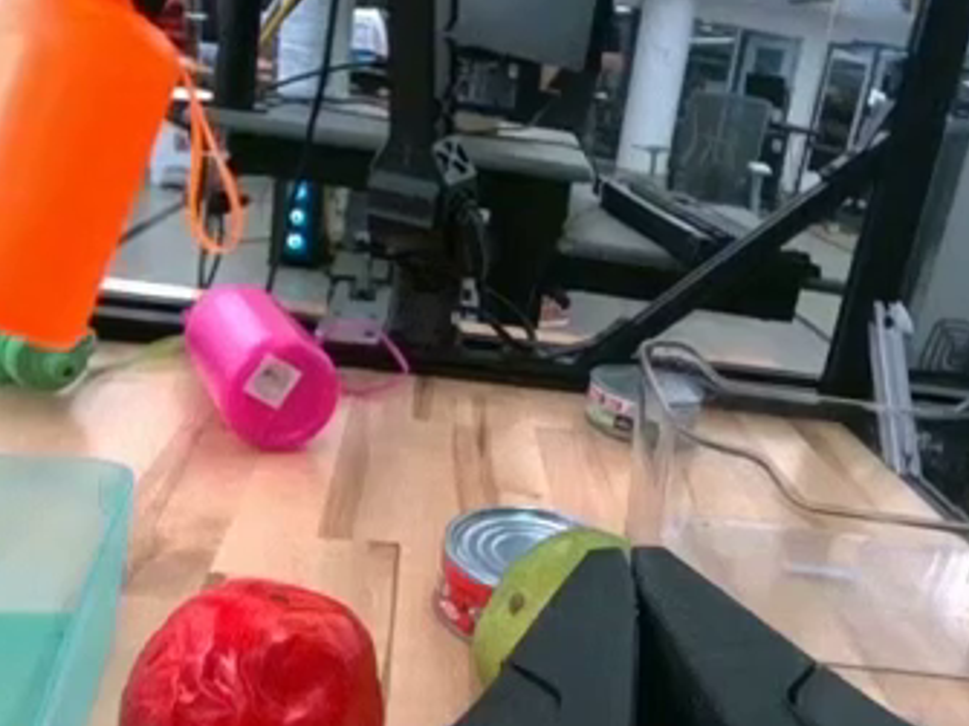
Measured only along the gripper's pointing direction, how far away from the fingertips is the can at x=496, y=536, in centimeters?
30.1 cm.
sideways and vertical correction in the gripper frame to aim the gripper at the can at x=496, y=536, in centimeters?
3.5 cm to the left / 14.7 cm down.
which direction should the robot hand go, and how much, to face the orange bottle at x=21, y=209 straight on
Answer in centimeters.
21.1 cm to the left / 1.0 cm up.
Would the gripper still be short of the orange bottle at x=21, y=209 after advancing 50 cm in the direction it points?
No.
